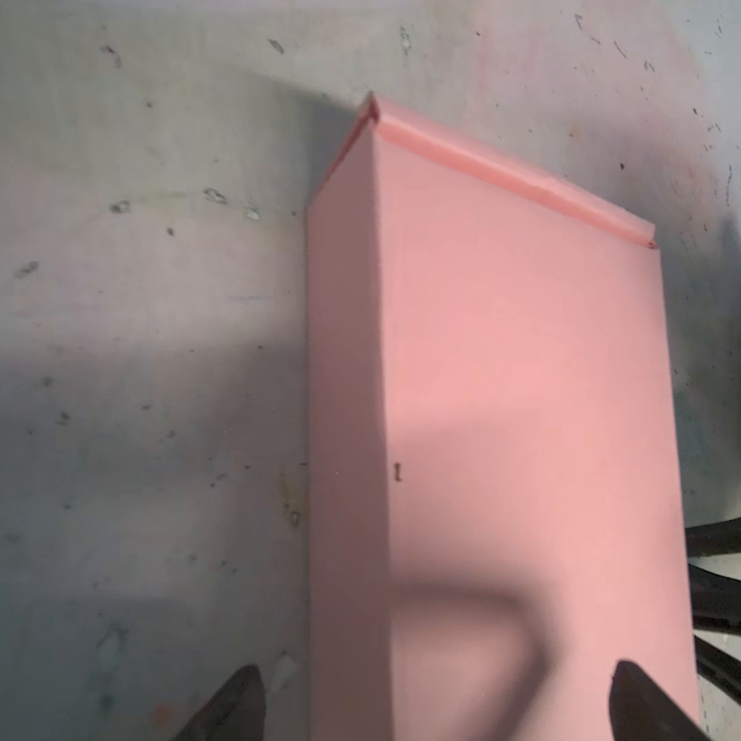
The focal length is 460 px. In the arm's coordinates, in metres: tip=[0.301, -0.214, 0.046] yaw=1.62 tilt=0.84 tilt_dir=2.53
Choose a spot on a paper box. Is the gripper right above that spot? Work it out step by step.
Paper box: pixel (505, 394)
Going straight down, the gripper lands at: (429, 686)
Offset right in the picture ~ 0.018 m
Offset up in the picture ~ 0.057 m
Picture right, in the arm's axes = (cos(yaw), sin(yaw)) = (cos(1.62), sin(1.62)) = (-0.049, 0.999)
Picture up, in the arm's axes = (-sin(yaw), cos(yaw)) = (-0.999, -0.049)
Move = offset right * picture right + offset up * picture up = 0.018 * (-0.049, 0.999) + 0.057 * (-0.999, -0.049) = (-0.058, 0.015) m
Goal = tip + move = (0.301, -0.214) + (-0.058, 0.015) = (0.243, -0.199) m
Length of the move = sqrt((-0.058)**2 + 0.015**2) = 0.060 m
Lined up (within 0.02 m)? 0.060 >= 0.02, so no
